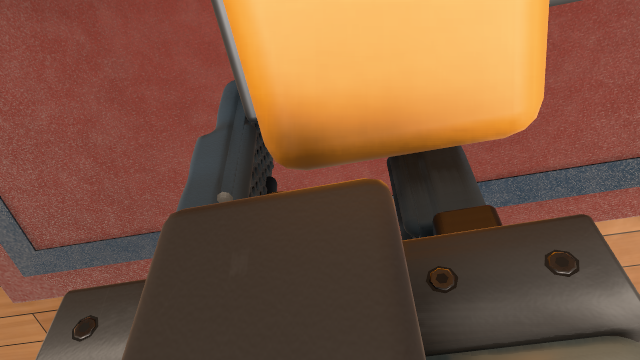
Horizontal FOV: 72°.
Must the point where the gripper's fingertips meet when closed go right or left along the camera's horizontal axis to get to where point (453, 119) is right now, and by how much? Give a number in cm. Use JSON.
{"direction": "right", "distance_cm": 2.3}

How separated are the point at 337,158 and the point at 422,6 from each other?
31mm

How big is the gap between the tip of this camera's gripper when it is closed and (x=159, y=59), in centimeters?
86.7

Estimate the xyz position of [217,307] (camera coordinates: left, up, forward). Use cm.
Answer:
(1.1, -1.4, 4.7)

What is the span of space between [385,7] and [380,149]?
1.00 inches

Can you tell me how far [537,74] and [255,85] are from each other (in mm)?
49

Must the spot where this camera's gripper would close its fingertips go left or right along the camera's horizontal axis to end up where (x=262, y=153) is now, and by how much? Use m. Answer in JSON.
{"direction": "left", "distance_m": 0.019}

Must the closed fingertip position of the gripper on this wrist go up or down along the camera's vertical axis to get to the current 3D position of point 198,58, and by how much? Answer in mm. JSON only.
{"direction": "up", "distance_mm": 226}

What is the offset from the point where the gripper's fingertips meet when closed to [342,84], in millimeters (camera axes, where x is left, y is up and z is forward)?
(-3, -13, -80)

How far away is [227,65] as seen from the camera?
924 millimetres

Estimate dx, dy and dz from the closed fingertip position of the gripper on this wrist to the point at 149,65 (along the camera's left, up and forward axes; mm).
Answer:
(362, 214, 773)

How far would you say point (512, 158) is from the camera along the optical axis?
1019 mm

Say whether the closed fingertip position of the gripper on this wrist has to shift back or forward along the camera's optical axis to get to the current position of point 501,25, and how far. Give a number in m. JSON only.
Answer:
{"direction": "back", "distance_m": 0.085}

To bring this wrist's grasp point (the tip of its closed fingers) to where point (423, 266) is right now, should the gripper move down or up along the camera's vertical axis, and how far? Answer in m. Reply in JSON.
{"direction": "down", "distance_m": 0.043}

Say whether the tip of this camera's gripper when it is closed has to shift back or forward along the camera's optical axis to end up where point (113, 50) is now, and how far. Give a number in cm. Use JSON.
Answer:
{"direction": "forward", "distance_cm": 75.8}

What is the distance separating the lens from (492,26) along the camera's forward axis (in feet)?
0.231

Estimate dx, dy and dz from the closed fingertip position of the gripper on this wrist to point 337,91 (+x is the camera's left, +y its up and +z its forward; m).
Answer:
(-0.002, -0.014, -0.079)

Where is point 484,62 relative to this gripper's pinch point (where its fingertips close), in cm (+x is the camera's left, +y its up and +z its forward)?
(-2.7, -0.9, -8.2)

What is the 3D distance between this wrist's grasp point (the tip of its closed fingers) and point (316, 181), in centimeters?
90.7

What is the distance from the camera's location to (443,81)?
0.075 meters
